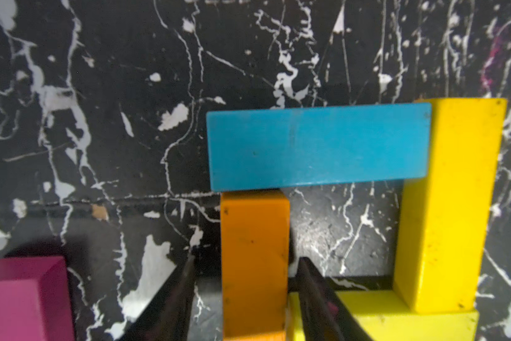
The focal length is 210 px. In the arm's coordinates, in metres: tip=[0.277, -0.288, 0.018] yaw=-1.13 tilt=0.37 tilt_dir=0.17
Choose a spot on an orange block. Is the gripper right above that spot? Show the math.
Orange block: pixel (255, 259)
Spot straight below the gripper: (248, 269)
Error right in the image ≈ 0.002 m
Error up in the image ≈ 0.010 m
Image right, in the arm's axes = (cos(yaw), sin(yaw)) = (cos(-1.13), sin(-1.13)) = (0.427, -0.904)
Image up, in the arm's axes = (-sin(yaw), cos(yaw)) = (0.904, 0.427)
Move = error right × image right + error up × image up = 0.002 × (0.427, -0.904) + 0.010 × (0.904, 0.427) = (0.010, 0.002) m
Goal = tip + move = (0.277, -0.288) + (0.010, 0.002) = (0.287, -0.286) m
Distance to move = √(0.010² + 0.002²) = 0.010 m
Lined up (within 0.02 m)? 0.010 < 0.02, so yes
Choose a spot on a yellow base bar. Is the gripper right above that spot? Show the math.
Yellow base bar: pixel (407, 323)
Spot straight below the gripper: (248, 269)
Error right in the image ≈ 0.072 m
Error up in the image ≈ -0.023 m
Image right, in the arm's axes = (cos(yaw), sin(yaw)) = (cos(-1.13), sin(-1.13)) = (0.427, -0.904)
Image up, in the arm's axes = (-sin(yaw), cos(yaw)) = (0.904, 0.427)
Move = error right × image right + error up × image up = 0.072 × (0.427, -0.904) + (-0.023) × (0.904, 0.427) = (0.010, -0.075) m
Goal = tip + move = (0.277, -0.288) + (0.010, -0.075) = (0.287, -0.363) m
Distance to move = √(0.010² + (-0.075)²) = 0.076 m
Lined up (within 0.02 m)? 0.076 ≥ 0.02, so no
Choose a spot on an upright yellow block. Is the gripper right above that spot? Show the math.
Upright yellow block: pixel (449, 201)
Spot straight below the gripper: (248, 269)
Error right in the image ≈ 0.084 m
Error up in the image ≈ 0.031 m
Image right, in the arm's axes = (cos(yaw), sin(yaw)) = (cos(-1.13), sin(-1.13)) = (0.427, -0.904)
Image up, in the arm's axes = (-sin(yaw), cos(yaw)) = (0.904, 0.427)
Move = error right × image right + error up × image up = 0.084 × (0.427, -0.904) + 0.031 × (0.904, 0.427) = (0.064, -0.063) m
Goal = tip + move = (0.277, -0.288) + (0.064, -0.063) = (0.341, -0.351) m
Distance to move = √(0.064² + (-0.063)²) = 0.090 m
Lined up (within 0.02 m)? 0.090 ≥ 0.02, so no
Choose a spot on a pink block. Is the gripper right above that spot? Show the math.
Pink block: pixel (13, 300)
Spot straight below the gripper: (248, 269)
Error right in the image ≈ -0.094 m
Error up in the image ≈ -0.003 m
Image right, in the arm's axes = (cos(yaw), sin(yaw)) = (cos(-1.13), sin(-1.13)) = (0.427, -0.904)
Image up, in the arm's axes = (-sin(yaw), cos(yaw)) = (0.904, 0.427)
Move = error right × image right + error up × image up = -0.094 × (0.427, -0.904) + (-0.003) × (0.904, 0.427) = (-0.043, 0.084) m
Goal = tip + move = (0.277, -0.288) + (-0.043, 0.084) = (0.234, -0.204) m
Distance to move = √((-0.043)² + 0.084²) = 0.094 m
Lined up (within 0.02 m)? 0.094 ≥ 0.02, so no
